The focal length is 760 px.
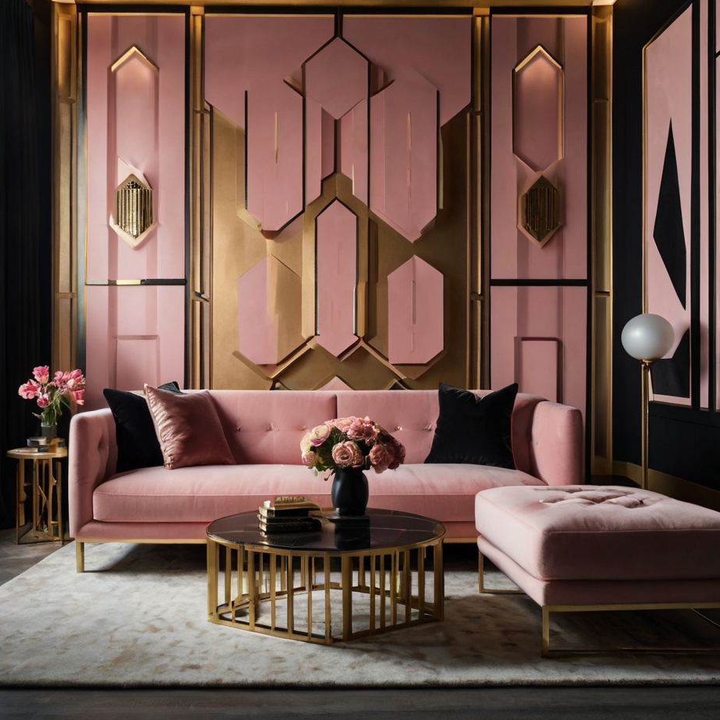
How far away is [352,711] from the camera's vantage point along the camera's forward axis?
1971 mm

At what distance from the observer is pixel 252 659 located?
229cm

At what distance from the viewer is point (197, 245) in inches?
201

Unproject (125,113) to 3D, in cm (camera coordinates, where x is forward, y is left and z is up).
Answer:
(510, 157, 166)

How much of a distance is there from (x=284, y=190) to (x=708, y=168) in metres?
2.60

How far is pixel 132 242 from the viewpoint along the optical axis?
511 centimetres

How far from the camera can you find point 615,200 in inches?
202

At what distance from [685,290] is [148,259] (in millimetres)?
3404

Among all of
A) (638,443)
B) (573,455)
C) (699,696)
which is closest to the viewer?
(699,696)

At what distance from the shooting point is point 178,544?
3851 mm

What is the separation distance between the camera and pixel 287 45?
16.7 ft

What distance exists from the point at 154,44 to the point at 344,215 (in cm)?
173

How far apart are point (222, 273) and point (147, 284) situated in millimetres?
510

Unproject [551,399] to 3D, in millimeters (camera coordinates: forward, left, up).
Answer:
(5131, -1299, -265)

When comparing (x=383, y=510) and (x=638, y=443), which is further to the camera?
(x=638, y=443)

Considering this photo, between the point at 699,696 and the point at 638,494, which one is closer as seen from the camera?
the point at 699,696

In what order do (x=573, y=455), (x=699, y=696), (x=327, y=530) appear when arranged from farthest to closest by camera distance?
(x=573, y=455), (x=327, y=530), (x=699, y=696)

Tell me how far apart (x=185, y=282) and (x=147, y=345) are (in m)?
0.49

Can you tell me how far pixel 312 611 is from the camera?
2.69 metres

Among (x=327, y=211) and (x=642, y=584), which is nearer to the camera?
(x=642, y=584)

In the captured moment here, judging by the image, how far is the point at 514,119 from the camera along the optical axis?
5.12 m

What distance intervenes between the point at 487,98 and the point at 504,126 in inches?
8.9

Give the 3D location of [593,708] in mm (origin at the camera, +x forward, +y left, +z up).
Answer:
(1987, -608, -908)
